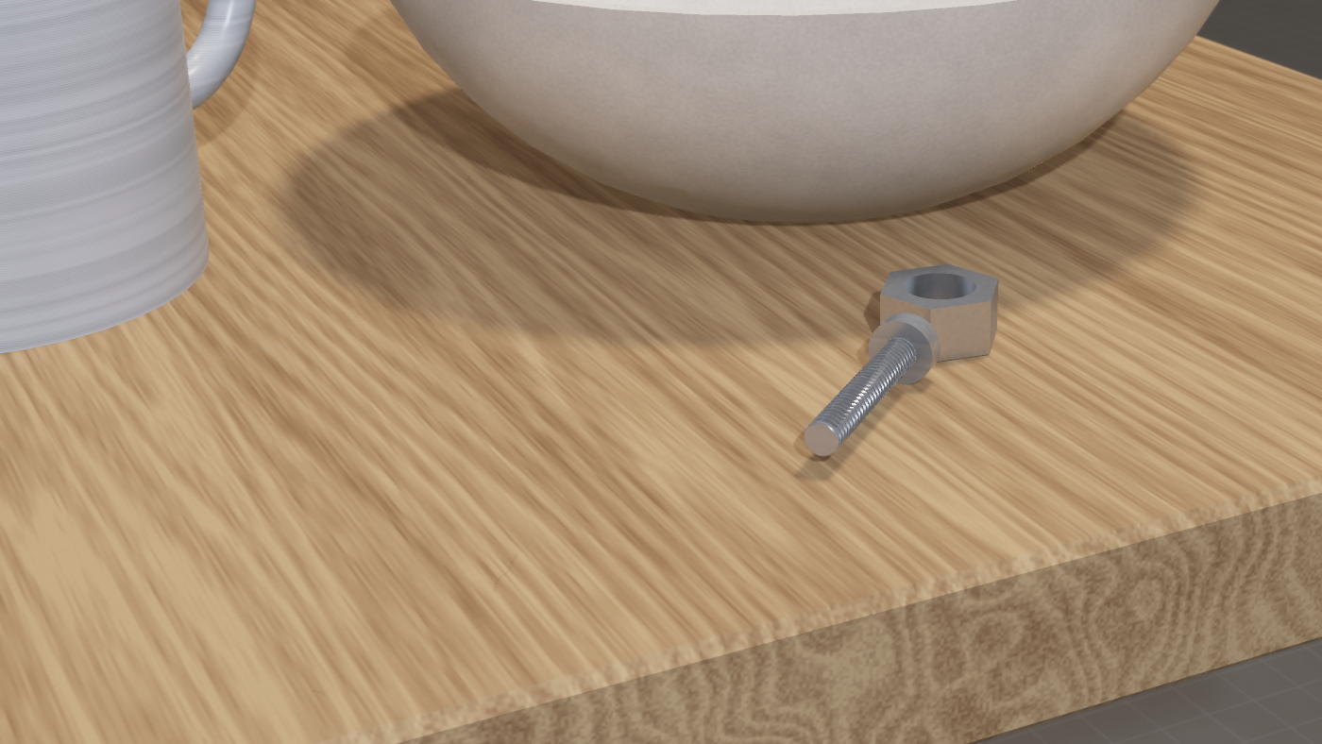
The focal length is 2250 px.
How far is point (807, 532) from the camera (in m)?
0.333
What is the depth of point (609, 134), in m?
0.423
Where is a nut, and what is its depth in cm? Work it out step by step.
Pixel: (947, 306)
Endpoints: (880, 313), (996, 313)
Span in the image = 996 - 880 = 116 px
Actual span: about 2.0 cm
Depth = focal length * actual span / span in the image = 2250 * 2.0 / 116 = 38.8 cm
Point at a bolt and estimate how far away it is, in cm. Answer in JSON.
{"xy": [889, 365], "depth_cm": 36.9}
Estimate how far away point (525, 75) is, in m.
0.421
